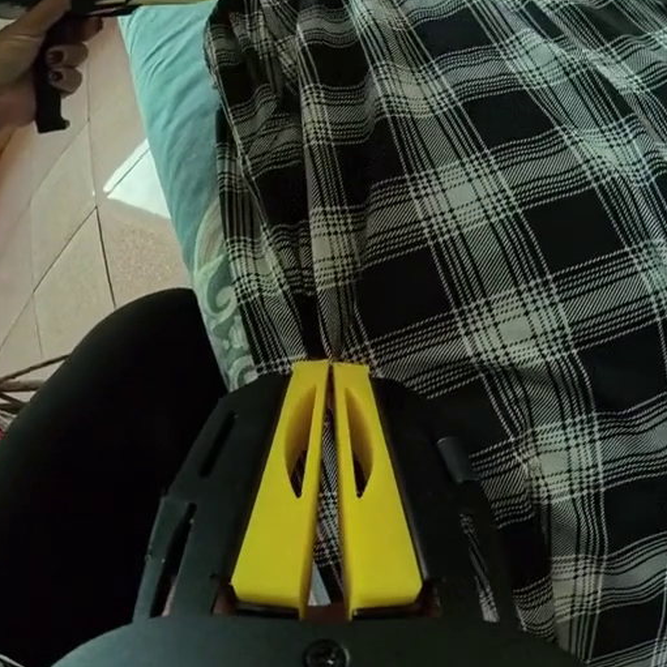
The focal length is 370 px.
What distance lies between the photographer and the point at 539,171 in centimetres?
15.5

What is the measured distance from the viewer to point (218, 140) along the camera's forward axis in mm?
218

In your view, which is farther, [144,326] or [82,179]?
[82,179]

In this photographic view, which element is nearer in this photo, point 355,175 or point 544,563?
point 544,563

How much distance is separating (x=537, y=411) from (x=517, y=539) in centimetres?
6.2

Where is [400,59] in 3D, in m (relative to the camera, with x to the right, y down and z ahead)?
(0.041, -0.167, 0.189)

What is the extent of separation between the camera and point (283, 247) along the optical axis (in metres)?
0.195

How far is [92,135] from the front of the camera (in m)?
1.457

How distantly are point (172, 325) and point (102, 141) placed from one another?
5.785ft

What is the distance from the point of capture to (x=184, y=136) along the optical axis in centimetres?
24.4

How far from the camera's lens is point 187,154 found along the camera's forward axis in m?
0.240

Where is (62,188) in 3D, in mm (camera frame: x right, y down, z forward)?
(-1390, -798, 1527)

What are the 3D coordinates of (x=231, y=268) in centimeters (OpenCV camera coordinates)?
(-5.7, -3.8, 20.2)

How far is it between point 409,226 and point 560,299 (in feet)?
0.257

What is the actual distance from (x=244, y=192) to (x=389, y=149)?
0.282 feet

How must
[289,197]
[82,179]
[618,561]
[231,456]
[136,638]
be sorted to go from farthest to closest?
[82,179] → [289,197] → [618,561] → [231,456] → [136,638]

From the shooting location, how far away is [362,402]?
3.89 inches

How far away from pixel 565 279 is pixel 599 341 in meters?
0.031

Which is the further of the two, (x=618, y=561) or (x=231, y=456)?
(x=618, y=561)

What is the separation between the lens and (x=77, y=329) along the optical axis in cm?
132.1

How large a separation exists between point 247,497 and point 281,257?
14.5 centimetres

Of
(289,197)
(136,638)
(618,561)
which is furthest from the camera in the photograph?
(289,197)

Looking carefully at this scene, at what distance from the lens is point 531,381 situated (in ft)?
0.493
